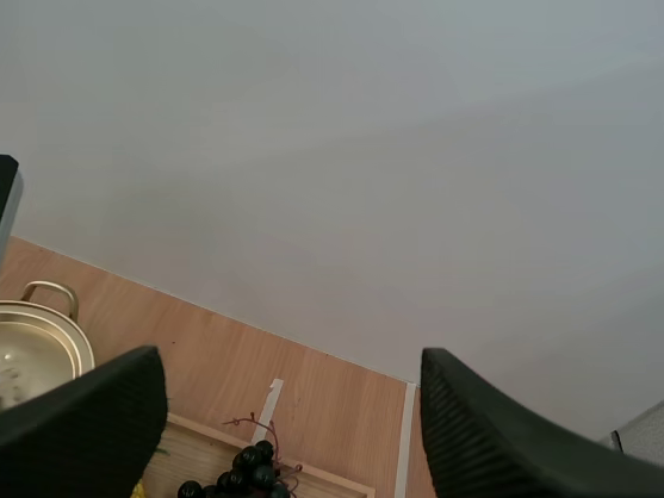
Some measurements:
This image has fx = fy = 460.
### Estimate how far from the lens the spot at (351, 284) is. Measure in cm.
Close to 50.5 centimeters.

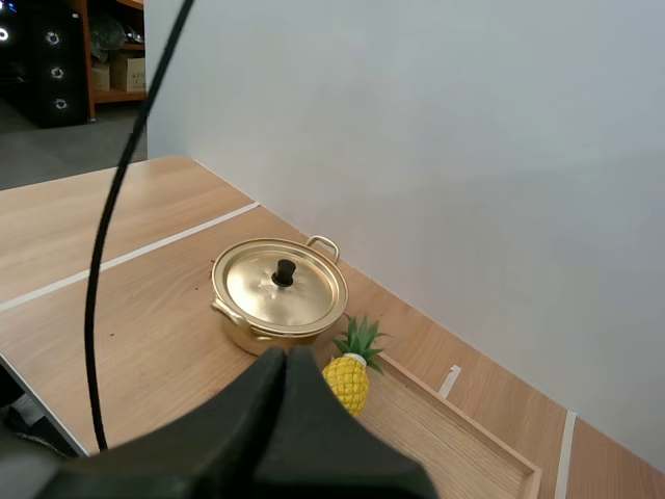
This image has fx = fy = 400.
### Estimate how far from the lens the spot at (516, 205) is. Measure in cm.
Close to 51.0 centimeters.

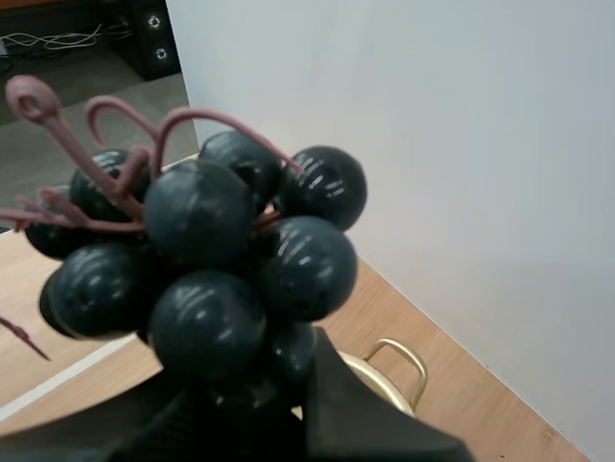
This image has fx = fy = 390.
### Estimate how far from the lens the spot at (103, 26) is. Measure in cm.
Close to 215.8 centimeters.

